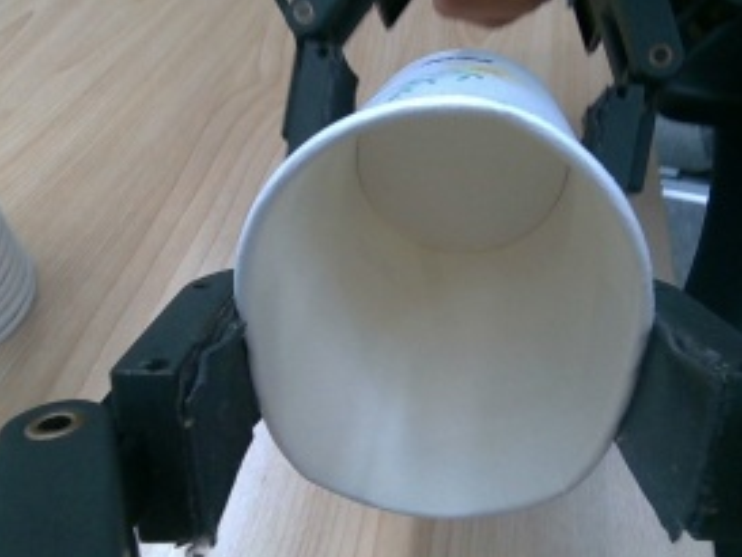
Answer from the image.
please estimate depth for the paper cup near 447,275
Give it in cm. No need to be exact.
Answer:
Around 14 cm
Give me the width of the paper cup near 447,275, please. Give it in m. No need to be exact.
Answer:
Around 0.06 m
